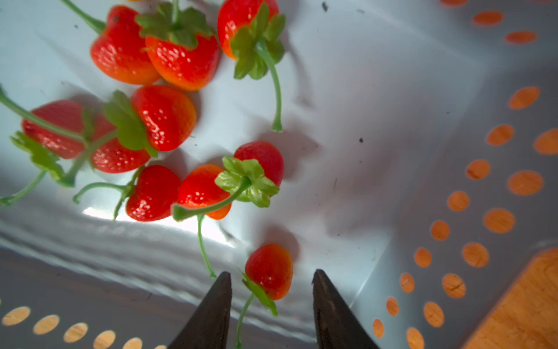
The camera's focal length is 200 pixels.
How far to the side of the end effector does the small red green-capped strawberry at <119, 55> lie, in millimeters? Left: 63 millimeters.
Tell me the along-axis distance from the gripper's tips to the small red green-capped strawberry at <119, 55>. Give it in millimeters. 26 millimeters.
